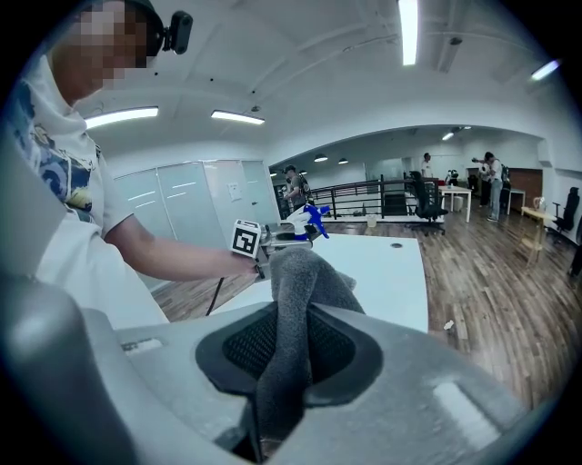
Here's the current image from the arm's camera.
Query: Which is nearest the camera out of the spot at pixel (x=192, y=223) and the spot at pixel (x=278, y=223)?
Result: The spot at pixel (x=192, y=223).
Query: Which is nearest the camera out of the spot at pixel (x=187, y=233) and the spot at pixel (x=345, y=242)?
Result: The spot at pixel (x=345, y=242).
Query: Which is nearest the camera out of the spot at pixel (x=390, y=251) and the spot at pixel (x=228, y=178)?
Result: The spot at pixel (x=390, y=251).
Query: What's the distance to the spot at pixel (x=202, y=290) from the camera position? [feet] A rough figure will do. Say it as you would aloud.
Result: Six feet.
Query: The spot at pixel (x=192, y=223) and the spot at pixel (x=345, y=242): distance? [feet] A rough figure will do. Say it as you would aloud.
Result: Ten feet.
